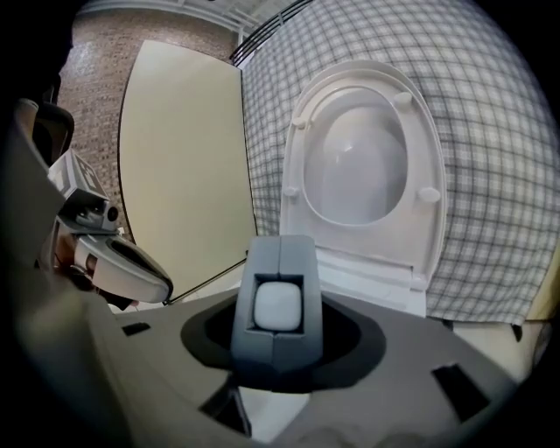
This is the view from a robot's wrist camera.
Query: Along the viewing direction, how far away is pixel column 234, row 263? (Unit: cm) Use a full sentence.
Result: The z-distance from the camera to pixel column 234, row 263 is 100.5 cm.
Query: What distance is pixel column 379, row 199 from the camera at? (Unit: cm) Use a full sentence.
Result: The z-distance from the camera to pixel column 379, row 199 is 25.4 cm.
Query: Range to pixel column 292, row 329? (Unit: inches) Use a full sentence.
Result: Relative to the camera, pixel column 292, row 329 sits at a depth of 2.6 in.
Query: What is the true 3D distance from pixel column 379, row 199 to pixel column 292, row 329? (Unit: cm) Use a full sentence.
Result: Between pixel column 379, row 199 and pixel column 292, row 329, the distance is 30.6 cm.
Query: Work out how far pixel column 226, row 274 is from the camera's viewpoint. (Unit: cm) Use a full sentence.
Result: From the viewpoint of this photo, pixel column 226, row 274 is 93.0 cm away.
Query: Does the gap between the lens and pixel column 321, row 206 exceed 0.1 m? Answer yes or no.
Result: Yes.
